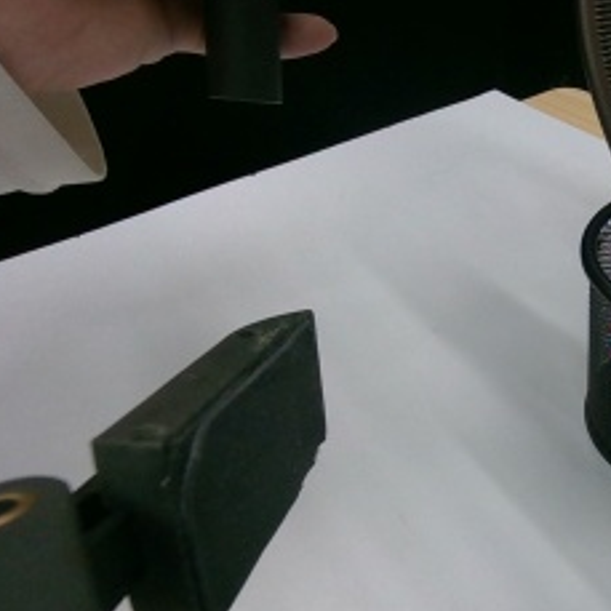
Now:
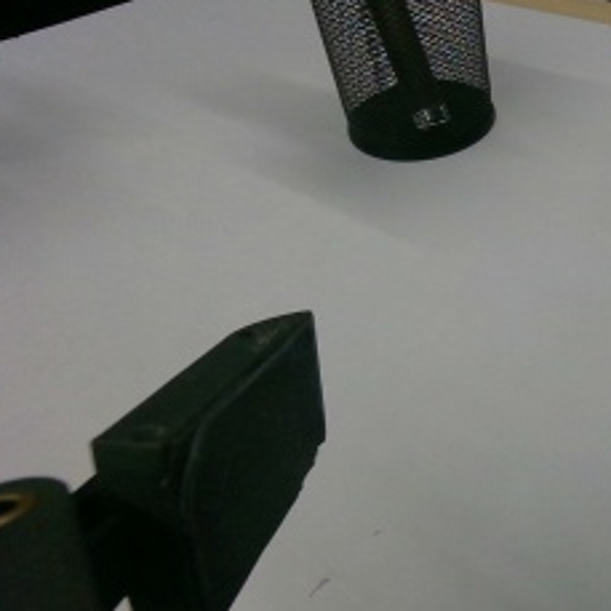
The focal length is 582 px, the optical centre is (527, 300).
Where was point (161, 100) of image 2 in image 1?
[377, 299]
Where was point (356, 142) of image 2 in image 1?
[595, 440]
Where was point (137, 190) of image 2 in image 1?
[345, 456]
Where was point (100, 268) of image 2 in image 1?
[298, 595]
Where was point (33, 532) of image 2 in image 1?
on the gripper
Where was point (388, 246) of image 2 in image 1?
out of view
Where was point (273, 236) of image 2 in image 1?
[496, 599]
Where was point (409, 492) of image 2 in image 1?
out of view
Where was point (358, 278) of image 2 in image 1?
out of view
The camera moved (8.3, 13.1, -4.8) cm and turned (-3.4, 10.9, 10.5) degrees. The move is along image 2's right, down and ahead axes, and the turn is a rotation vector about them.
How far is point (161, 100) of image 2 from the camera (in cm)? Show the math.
Match in image 1: (377, 299)
Lens distortion: small
Without the rotation = (377, 299) rotated by (3.4, -10.9, -10.5) degrees = (251, 303)
Parallax in y = 303 - 100 = 203 px
Pixels from centre = 303 - 300 = 3 px
Depth = (focal length · move down - pixels from centre · move ahead) / parallax = (582 · 13.1 - 3 · (-4.8)) / 203 = (7624.2 - (-14.4)) / 203 = 7638.6 / 203 = 37.6 cm
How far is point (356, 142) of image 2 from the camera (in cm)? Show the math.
Match in image 1: (595, 440)
Lens distortion: small
Without the rotation = (595, 440) rotated by (3.4, -10.9, -10.5) degrees = (505, 399)
Parallax in y = 399 - 142 = 257 px
Pixels from centre = 399 - 300 = 99 px
Depth = (focal length · move down - pixels from centre · move ahead) / parallax = (582 · 13.1 - 99 · (-4.8)) / 257 = (7624.2 - (-475.2)) / 257 = 8099.4 / 257 = 31.5 cm
